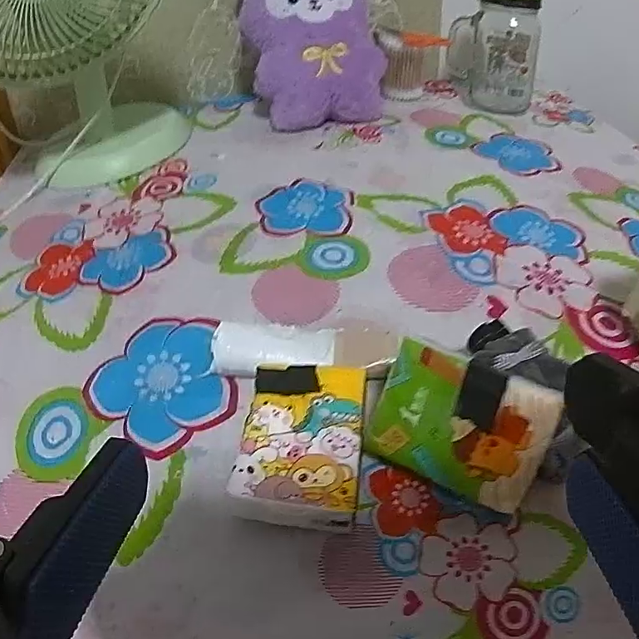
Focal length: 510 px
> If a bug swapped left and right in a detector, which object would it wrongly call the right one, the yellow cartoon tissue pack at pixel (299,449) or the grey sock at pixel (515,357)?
The yellow cartoon tissue pack.
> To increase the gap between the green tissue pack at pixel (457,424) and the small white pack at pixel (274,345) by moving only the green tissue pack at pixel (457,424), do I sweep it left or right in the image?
Right.
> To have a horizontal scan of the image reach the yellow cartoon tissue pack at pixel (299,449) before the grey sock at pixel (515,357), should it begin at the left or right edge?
Left.
